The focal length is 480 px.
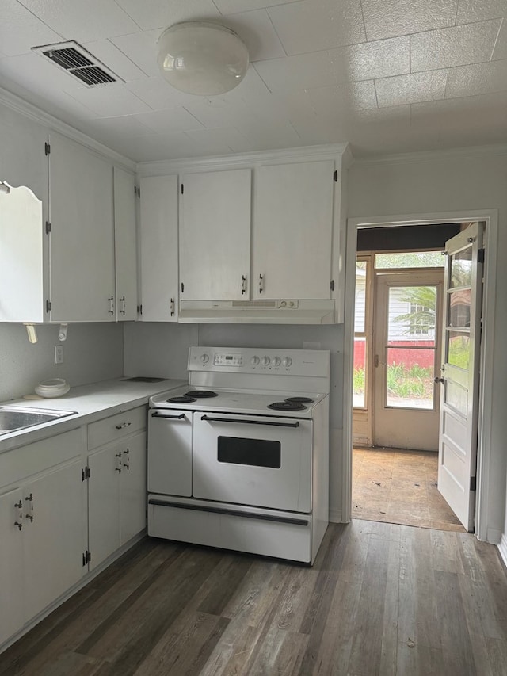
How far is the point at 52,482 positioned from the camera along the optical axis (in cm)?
220

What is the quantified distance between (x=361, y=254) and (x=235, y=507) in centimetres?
330

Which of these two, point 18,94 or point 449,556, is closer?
point 18,94

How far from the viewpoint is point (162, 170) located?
3.31m

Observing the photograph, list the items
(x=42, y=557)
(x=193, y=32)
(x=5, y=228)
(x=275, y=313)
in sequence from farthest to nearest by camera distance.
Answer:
(x=275, y=313) > (x=5, y=228) > (x=42, y=557) > (x=193, y=32)

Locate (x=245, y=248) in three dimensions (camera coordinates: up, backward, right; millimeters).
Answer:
(577, -3123, -48)

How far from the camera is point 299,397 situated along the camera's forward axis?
3123mm

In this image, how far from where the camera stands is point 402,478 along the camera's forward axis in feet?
14.0

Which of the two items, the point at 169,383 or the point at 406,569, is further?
the point at 169,383

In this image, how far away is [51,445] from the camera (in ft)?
7.18

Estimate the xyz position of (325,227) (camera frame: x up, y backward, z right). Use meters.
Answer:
(0.68, -2.96, 0.44)

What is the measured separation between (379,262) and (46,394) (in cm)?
369

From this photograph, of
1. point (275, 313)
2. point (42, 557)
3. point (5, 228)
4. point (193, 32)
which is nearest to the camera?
point (193, 32)

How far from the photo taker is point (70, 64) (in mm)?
1997

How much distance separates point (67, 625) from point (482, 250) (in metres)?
3.05

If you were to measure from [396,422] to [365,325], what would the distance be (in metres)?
1.10

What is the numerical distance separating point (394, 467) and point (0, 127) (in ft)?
13.4

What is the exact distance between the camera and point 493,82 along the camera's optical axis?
2107mm

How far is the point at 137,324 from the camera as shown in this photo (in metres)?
3.75

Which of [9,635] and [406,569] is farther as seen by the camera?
[406,569]

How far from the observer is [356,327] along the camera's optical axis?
531 centimetres

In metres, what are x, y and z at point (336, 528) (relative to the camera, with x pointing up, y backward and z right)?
(-1.26, -3.22, 0.55)

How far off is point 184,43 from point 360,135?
1.35m
